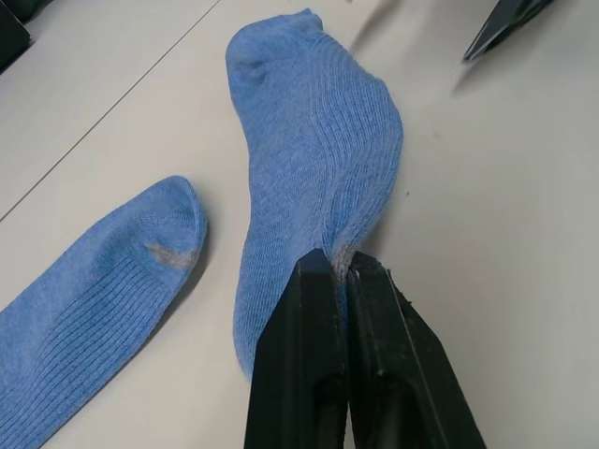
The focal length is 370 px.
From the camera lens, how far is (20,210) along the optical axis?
0.257 m

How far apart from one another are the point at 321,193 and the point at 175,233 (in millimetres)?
78

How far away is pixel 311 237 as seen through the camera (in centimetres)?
10.7

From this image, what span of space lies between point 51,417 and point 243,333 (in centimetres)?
9.1

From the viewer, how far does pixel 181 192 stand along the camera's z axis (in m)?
0.177

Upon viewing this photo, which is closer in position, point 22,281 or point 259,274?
point 259,274

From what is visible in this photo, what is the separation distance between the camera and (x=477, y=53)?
0.167m

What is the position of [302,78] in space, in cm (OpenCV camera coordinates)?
(0.1, -6.8, 17.5)

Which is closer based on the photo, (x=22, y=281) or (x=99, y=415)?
(x=99, y=415)

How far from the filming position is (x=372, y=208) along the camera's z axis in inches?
4.03

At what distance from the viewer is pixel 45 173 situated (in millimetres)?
275

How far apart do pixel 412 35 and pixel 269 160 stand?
4.77 inches

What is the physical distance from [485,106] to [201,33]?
0.811ft

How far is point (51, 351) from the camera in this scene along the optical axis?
0.155 m

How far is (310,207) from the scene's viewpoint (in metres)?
0.128

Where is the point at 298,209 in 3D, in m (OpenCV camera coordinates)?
(-0.001, -0.005, 0.136)

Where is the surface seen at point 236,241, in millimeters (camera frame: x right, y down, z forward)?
(-30, 9, 174)

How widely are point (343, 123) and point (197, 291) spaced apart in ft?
0.313

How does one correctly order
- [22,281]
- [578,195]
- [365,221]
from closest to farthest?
[365,221] → [578,195] → [22,281]

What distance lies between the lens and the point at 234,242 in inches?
6.85

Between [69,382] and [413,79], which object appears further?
[413,79]

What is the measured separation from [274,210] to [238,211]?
42 millimetres

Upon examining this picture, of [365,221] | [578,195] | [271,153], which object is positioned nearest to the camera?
[365,221]
